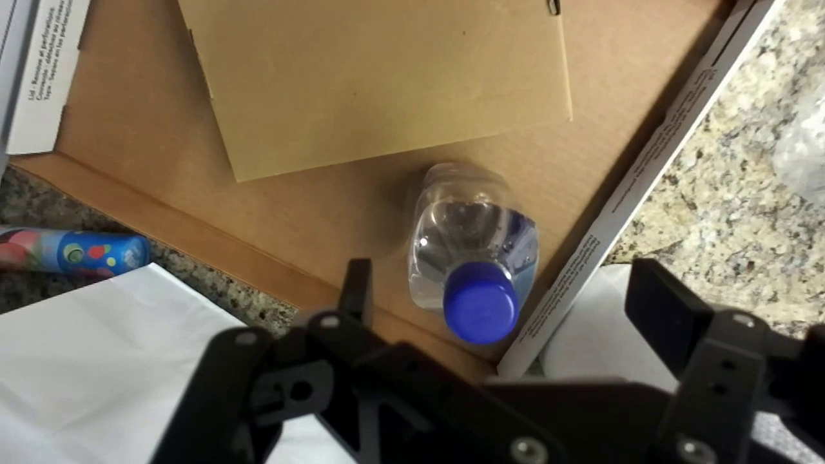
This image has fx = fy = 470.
Question: How many mm is the shallow cardboard lid from the camera along each axis? The axes are x right, y down, z forward; give signed x, y, z.
Answer: (-82, -8, 367)

Question: What is the 3D position of the bottle relative to the camera, given as x, y, z in mm with axes x right, y down, z forward?
Answer: (23, 1, 223)

